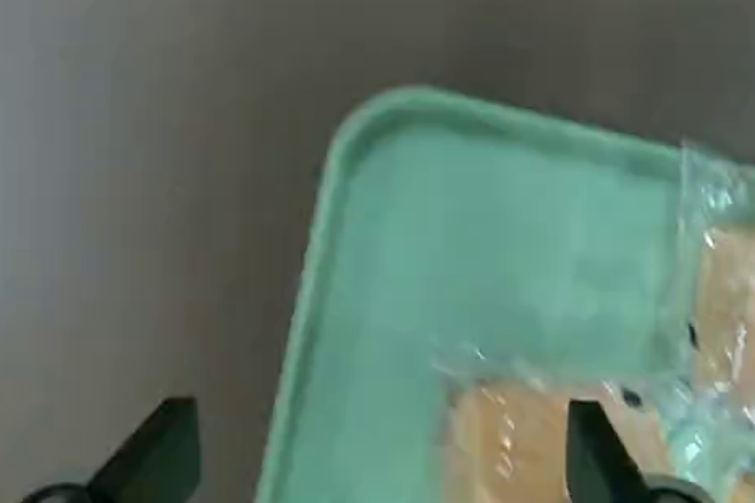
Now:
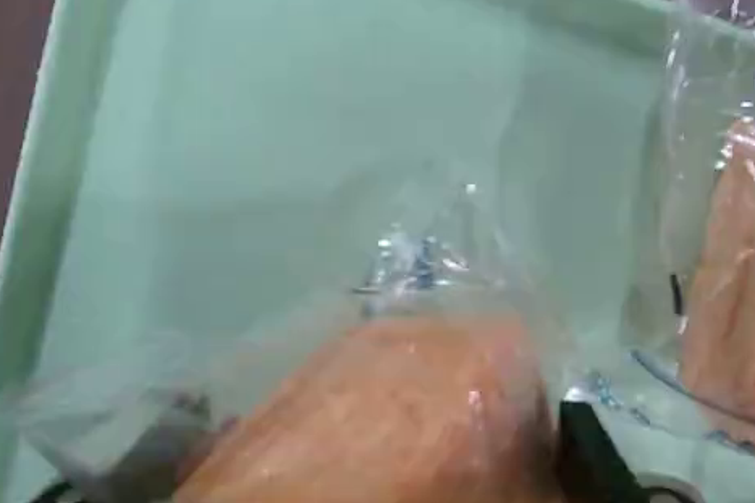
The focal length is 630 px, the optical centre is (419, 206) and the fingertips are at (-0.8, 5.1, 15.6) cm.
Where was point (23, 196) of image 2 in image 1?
[305, 320]
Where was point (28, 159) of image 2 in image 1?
[307, 299]
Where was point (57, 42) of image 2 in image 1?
[326, 224]
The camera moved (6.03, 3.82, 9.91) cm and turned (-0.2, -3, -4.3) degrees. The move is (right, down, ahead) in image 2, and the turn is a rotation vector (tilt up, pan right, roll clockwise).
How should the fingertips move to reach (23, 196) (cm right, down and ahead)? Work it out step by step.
Same point in image 1: (305, 320)
Lens distortion: small
With the camera's turn undone = (305, 320) rotated by (0.2, 3, 4.3) degrees = (331, 309)
Disparity in x = 331 − 23 = 308 px
Pixels from centre = 331 − 419 = -88 px
Depth = (focal length × move right − pixels from centre × move ahead) / disparity = (630 × 6.03 − (-88) × 9.91) / 308 = (3798.9 − (-872.08)) / 308 = 4670.98 / 308 = 15.2 cm
Right of the camera ≈ -9.7 cm
Down from the camera ≈ -0.2 cm
From the fingertips = (right, down, depth) − fingertips = (-9.7, -0.2, 15.2) − (-0.8, 5.1, 15.6) = (-8.9, -5.3, -0.4) cm
If I closed now, would that point be between the fingertips? no
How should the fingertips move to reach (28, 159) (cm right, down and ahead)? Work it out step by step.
Same point in image 1: (307, 299)
Lens distortion: small
With the camera's turn undone = (307, 299) rotated by (0.2, 3, 4.3) degrees = (334, 289)
Disparity in x = 334 − 28 = 306 px
Pixels from centre = 334 − 419 = -85 px
Depth = (focal length × move right − pixels from centre × move ahead) / disparity = (630 × 6.03 − (-85) × 9.91) / 306 = (3798.9 − (-842.35)) / 306 = 4641.25 / 306 = 15.2 cm
Right of the camera ≈ -9.6 cm
Down from the camera ≈ -1.1 cm
From the fingertips = (right, down, depth) − fingertips = (-9.6, -1.1, 15.2) − (-0.8, 5.1, 15.6) = (-8.8, -6.2, -0.4) cm
If I closed now, would that point be between the fingertips? no
